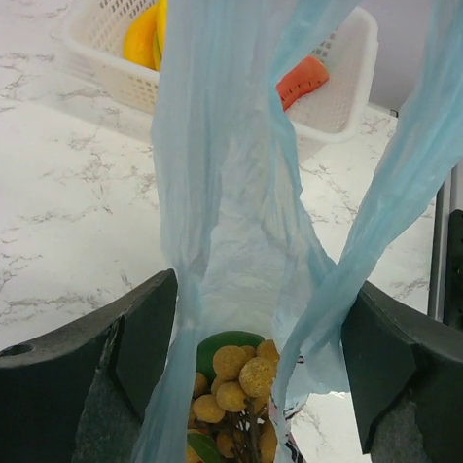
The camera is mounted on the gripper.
To center the gripper on the white basket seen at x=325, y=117, go left or right?
right

So how far away from us is the white basket in this picture? Report lengths in m. Just the number.
0.538

